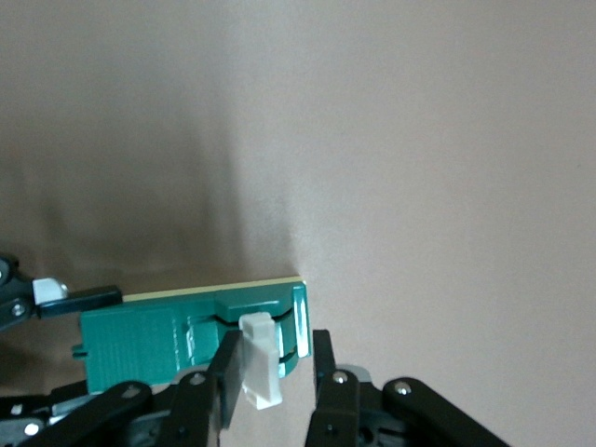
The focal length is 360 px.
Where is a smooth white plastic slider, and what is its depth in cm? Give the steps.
Location: (257, 326)
Edges: (257, 313), (263, 408)
Apparent span = √((263 - 257)² + (408 - 313)²) = 95 px
Real span ≈ 4.2 cm
Depth = focal length · real span / apparent span = 360 · 4.2 / 95 = 15.9 cm
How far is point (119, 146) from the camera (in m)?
0.21
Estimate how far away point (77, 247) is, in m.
0.20
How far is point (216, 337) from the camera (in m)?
0.19
